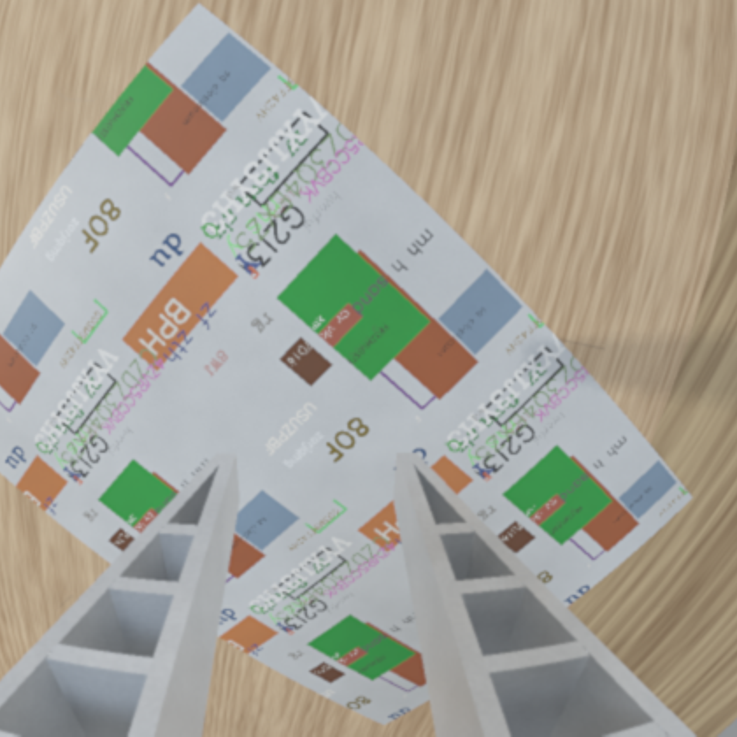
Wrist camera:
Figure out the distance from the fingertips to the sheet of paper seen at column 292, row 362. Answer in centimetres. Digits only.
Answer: 8.8
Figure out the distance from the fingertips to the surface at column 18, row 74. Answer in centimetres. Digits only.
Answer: 18.1
